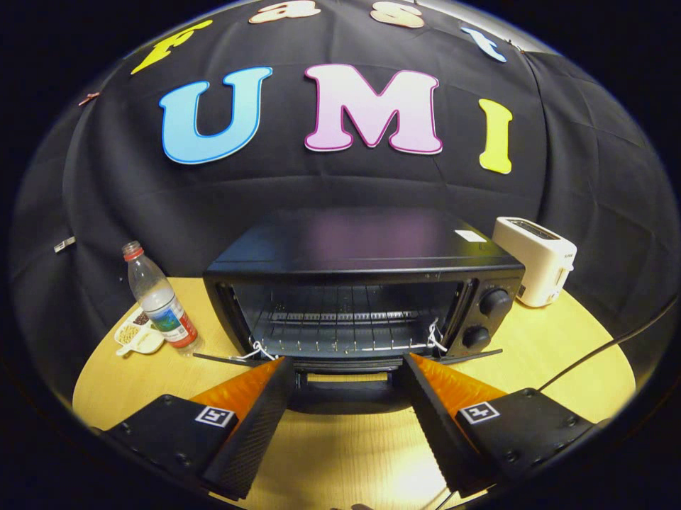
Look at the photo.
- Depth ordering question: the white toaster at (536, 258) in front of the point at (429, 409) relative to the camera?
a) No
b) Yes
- a)
